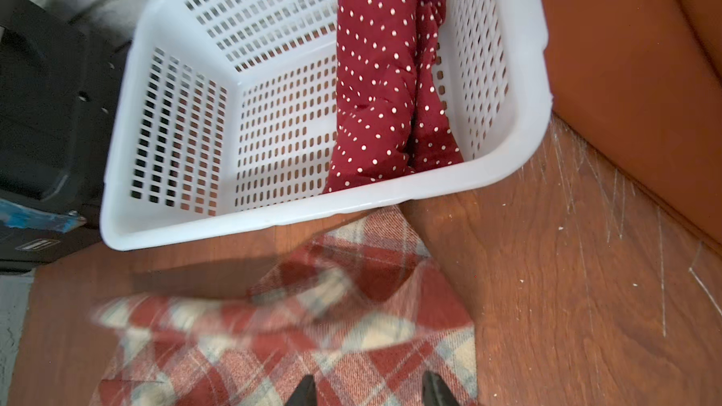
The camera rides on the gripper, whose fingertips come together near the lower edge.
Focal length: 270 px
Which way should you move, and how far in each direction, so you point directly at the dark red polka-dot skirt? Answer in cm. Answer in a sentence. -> In its own frame, the gripper should go toward the dark red polka-dot skirt by 0.3 cm left and 8.2 cm up.
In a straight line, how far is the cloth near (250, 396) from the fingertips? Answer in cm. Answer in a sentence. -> From the fingertips, the distance to the cloth comes to 23.9 cm.
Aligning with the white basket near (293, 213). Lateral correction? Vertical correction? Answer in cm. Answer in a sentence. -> The alignment correction needed for the white basket in the gripper's own frame is 5.5 cm left and 2.4 cm up.
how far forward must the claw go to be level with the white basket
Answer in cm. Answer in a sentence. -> Ignoring sideways offset, the white basket is ahead of the fingertips along the gripper's axis by 9.9 cm.
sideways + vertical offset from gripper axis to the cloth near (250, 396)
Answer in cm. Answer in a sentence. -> It's 13.0 cm left and 16.5 cm down in the gripper's frame.
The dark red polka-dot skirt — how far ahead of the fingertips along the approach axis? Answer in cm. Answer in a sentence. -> Along the tool axis, the dark red polka-dot skirt sits beyond the tool tip by 17.8 cm.
